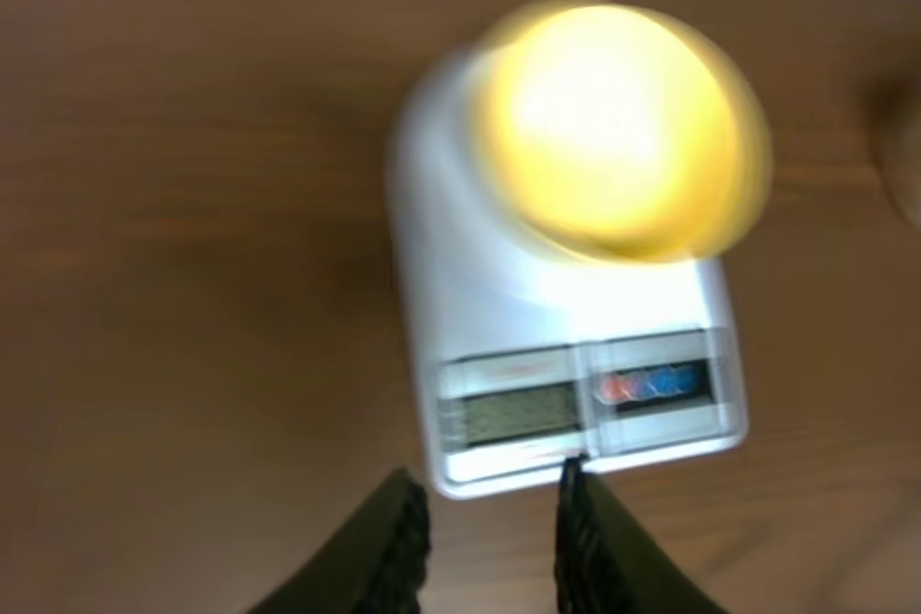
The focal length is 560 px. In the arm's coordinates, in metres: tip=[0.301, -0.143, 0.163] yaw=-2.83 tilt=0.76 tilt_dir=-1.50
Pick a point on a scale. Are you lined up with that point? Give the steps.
Scale: pixel (577, 360)
Going straight down, the gripper lands at: (411, 478)
Gap right in the picture ≈ 0.074 m
Gap up in the picture ≈ 0.055 m
Picture right, in the arm's axes = (cos(yaw), sin(yaw)) = (cos(-2.83), sin(-2.83)) = (-0.952, -0.307)
Picture up, in the arm's axes = (-sin(yaw), cos(yaw)) = (0.307, -0.952)
Move = gap right · picture right + gap up · picture up = 0.074 · (-0.952, -0.307) + 0.055 · (0.307, -0.952) = (-0.054, -0.075) m
Goal = tip + move = (0.301, -0.143) + (-0.054, -0.075) = (0.247, -0.218) m
Distance to move = √((-0.054)² + (-0.075)²) = 0.092 m
Lined up (within 0.02 m)? 0.092 ≥ 0.02, so no
